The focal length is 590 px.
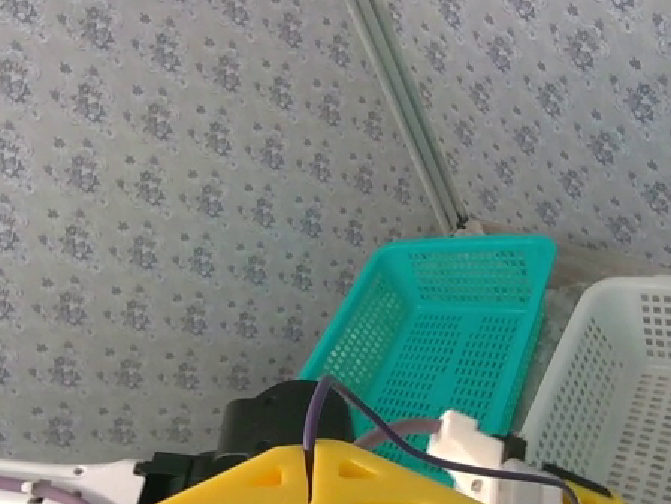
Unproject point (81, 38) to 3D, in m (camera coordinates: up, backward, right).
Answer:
(0.252, -0.667, -0.299)

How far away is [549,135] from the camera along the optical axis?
0.782m

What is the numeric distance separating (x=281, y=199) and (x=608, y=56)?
0.459 metres

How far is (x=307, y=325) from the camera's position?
953 millimetres

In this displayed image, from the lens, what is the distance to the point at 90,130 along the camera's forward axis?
0.696 m

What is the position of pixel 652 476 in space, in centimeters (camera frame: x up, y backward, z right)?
(-21.2, -56.3, 29.8)

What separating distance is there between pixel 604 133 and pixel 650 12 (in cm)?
16.4

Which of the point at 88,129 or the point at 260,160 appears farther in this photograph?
the point at 260,160

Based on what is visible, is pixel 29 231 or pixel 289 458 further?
pixel 29 231

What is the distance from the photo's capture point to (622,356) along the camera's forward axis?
652 mm

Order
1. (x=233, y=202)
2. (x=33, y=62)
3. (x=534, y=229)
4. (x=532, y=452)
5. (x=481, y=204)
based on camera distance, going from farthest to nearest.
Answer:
(x=481, y=204)
(x=534, y=229)
(x=233, y=202)
(x=33, y=62)
(x=532, y=452)

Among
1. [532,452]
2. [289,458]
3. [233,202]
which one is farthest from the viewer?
[233,202]

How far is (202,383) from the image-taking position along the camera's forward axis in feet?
2.843

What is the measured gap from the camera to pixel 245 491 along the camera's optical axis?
0.074 m

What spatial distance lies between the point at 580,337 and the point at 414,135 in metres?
0.468

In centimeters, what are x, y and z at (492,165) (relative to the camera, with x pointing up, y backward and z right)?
(13.3, -91.1, 24.0)

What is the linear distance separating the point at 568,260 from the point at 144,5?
0.666 meters

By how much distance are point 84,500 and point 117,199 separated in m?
0.476

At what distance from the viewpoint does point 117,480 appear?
340mm

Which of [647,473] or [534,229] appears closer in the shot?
[647,473]

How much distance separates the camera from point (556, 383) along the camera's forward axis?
57.5cm

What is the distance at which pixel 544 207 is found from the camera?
88.4cm

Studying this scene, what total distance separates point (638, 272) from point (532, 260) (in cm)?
15.6
